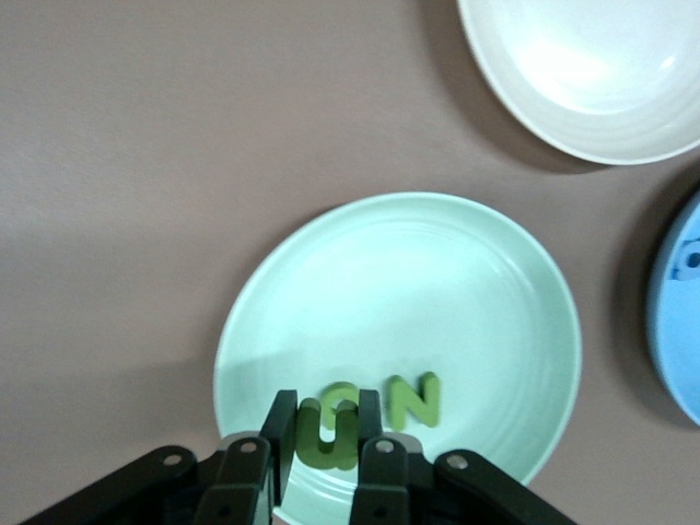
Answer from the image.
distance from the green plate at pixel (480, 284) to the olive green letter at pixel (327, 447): 0.130 m
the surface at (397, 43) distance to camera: 0.215 m
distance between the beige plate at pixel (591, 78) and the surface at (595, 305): 0.133 m
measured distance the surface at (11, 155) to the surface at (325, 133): 0.147 m
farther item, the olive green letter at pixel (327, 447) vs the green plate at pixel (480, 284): The green plate
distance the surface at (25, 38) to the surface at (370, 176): 0.168 m
